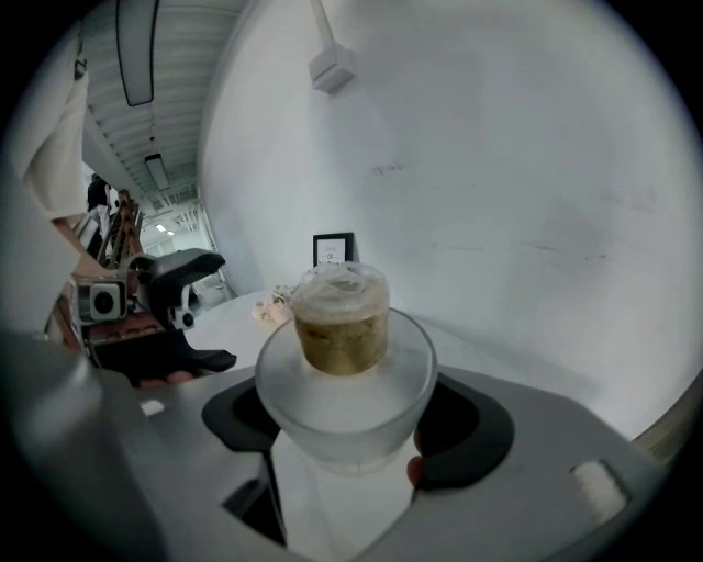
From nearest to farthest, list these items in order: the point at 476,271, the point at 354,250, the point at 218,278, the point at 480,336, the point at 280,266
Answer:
the point at 476,271 < the point at 480,336 < the point at 354,250 < the point at 280,266 < the point at 218,278

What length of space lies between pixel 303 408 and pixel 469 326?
33.9cm

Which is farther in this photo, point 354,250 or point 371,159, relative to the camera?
point 354,250

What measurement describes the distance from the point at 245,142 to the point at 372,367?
971mm

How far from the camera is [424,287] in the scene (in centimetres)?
32.3

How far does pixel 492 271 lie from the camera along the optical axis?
0.225 metres

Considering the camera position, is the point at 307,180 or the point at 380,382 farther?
the point at 307,180

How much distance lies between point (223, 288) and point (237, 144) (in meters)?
3.826

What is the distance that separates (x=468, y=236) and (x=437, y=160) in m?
0.131

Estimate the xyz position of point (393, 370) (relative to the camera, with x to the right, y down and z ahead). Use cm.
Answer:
(2.2, 4.8, 8.1)

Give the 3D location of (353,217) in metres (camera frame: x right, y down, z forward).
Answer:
(0.003, -0.145, 0.370)

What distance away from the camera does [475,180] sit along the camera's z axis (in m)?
0.191

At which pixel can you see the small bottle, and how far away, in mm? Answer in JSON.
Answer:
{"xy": [343, 357], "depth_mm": 77}

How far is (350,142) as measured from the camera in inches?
11.31

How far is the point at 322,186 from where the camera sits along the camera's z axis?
390 millimetres

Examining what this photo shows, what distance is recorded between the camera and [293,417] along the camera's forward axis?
6.1cm

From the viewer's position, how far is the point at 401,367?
0.268ft

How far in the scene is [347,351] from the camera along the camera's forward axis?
0.253 feet
